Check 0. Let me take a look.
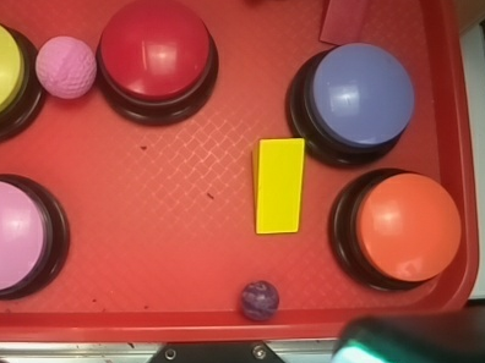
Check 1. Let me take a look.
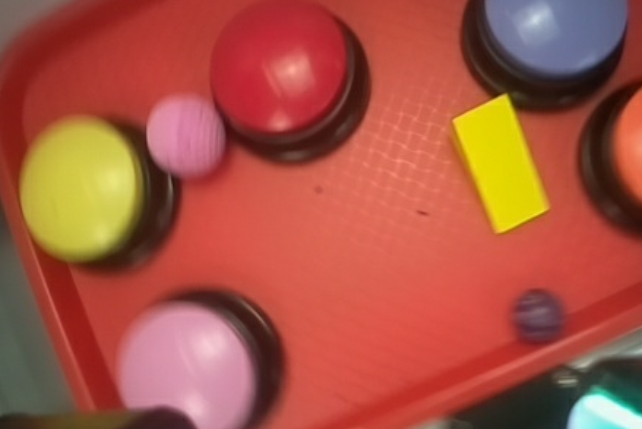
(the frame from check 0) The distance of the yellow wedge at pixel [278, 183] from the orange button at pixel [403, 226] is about 8.4 cm.
